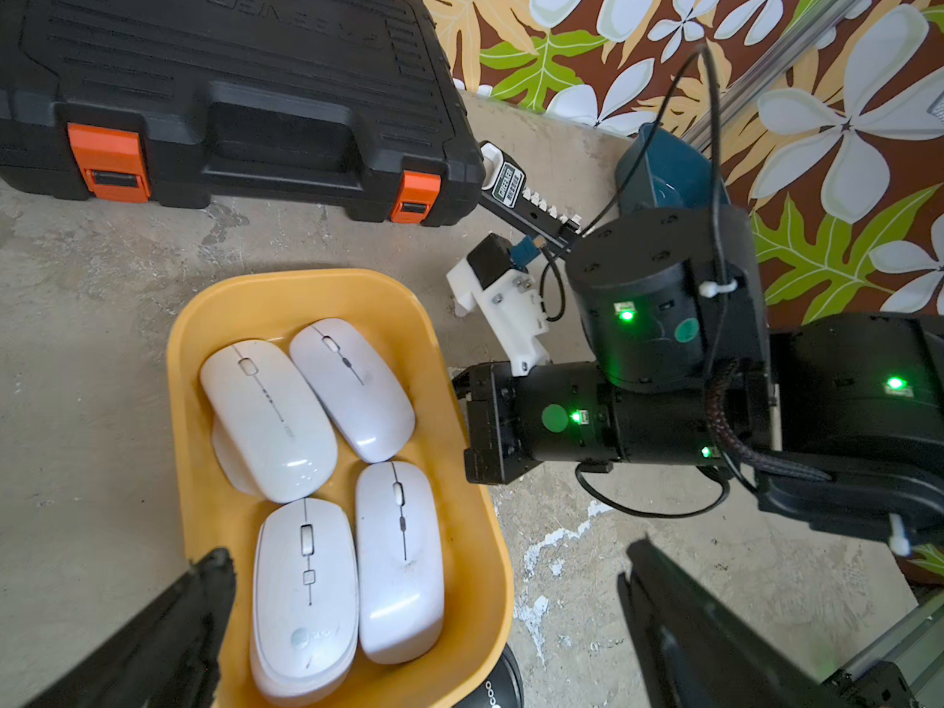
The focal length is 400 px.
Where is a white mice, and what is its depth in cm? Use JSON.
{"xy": [396, 519], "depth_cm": 24.6}
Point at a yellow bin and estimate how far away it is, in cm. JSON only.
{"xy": [256, 306], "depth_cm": 27.1}
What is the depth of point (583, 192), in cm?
58.0
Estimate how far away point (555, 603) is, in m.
0.313
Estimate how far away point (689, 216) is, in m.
0.167
